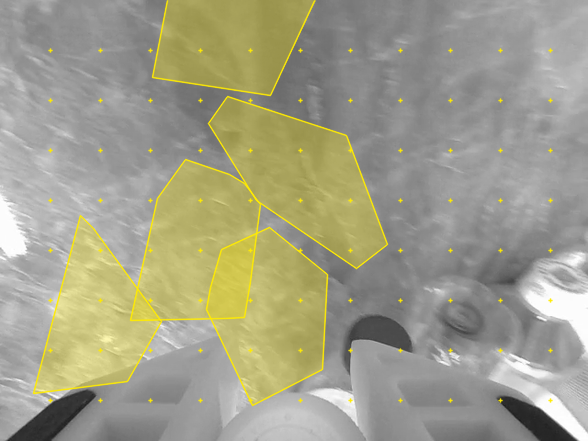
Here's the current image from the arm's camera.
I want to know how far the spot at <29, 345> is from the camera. Approximately 13.3 centimeters.
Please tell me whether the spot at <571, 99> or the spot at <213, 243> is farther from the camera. The spot at <571, 99>.
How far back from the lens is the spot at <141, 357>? Approximately 16.0 centimeters.
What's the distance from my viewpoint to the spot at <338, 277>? Approximately 17.6 centimeters.
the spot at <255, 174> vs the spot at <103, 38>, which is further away The spot at <255, 174>.
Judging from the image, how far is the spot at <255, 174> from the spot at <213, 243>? Approximately 3.2 centimeters.
